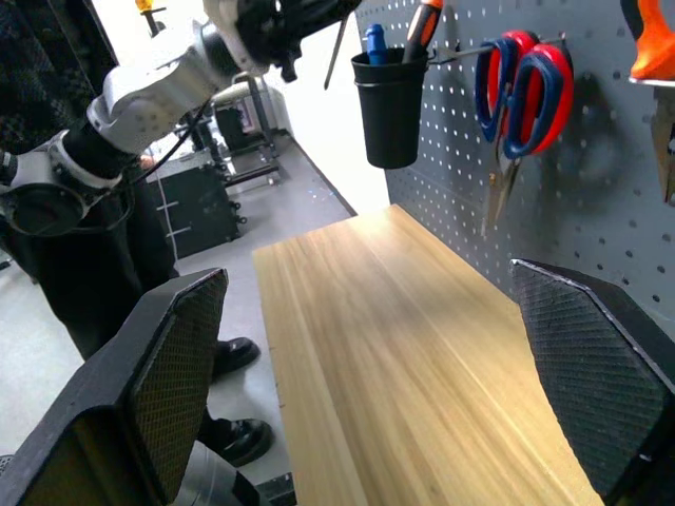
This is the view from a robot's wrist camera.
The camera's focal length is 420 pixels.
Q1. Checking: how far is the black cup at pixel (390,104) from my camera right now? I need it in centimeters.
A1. About 42.9 cm

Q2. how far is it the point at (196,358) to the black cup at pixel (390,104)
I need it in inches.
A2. About 15.7 in

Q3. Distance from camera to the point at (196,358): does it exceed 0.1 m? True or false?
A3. False

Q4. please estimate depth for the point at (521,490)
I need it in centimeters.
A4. About 29.3 cm

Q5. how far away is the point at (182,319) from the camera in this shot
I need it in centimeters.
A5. About 7.5 cm

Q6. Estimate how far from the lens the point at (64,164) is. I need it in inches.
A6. About 14.9 in

